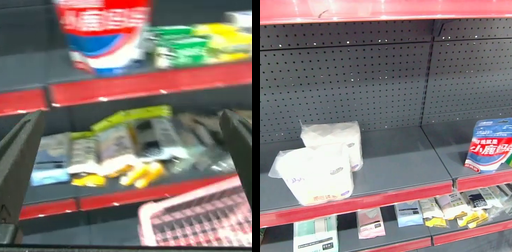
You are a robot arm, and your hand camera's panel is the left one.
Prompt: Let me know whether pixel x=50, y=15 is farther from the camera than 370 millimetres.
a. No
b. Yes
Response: b

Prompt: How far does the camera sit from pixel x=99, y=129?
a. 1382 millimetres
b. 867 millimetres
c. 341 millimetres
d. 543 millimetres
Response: b

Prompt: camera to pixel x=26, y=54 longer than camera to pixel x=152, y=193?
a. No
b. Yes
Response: a

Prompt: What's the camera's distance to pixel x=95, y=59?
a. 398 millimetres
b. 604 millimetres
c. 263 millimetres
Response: a

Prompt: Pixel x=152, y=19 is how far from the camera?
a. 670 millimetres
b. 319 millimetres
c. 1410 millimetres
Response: a

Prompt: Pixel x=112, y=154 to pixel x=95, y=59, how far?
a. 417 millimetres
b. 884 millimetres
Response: a

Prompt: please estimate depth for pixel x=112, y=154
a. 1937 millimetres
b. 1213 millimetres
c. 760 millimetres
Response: c

